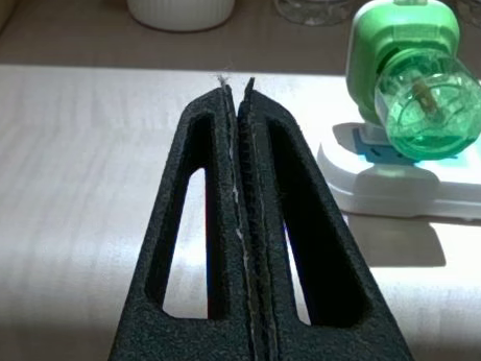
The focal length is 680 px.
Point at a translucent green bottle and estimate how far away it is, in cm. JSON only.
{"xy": [412, 87], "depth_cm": 30.3}
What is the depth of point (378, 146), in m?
0.364
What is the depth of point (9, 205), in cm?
37.0
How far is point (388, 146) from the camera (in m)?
0.364
